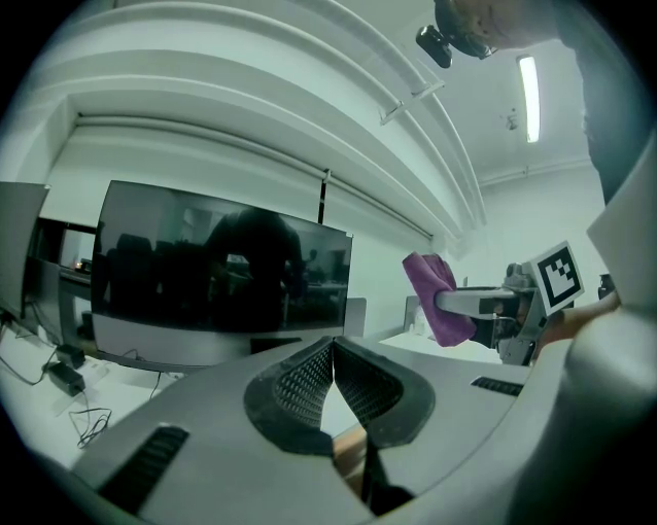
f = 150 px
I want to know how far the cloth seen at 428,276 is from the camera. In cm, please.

Roughly 18.9 cm.

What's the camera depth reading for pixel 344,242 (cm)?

42.7 cm from the camera.

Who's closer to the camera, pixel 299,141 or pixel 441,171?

Pixel 299,141 is closer.

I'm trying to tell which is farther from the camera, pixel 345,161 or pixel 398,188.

The farther one is pixel 398,188.

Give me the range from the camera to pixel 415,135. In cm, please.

76.2 cm from the camera.

